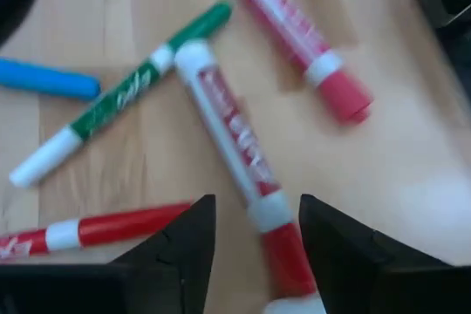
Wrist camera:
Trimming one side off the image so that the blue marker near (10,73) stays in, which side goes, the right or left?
Right
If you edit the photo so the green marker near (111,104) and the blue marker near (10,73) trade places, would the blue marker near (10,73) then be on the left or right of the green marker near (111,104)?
Right
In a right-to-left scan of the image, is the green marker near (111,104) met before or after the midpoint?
After
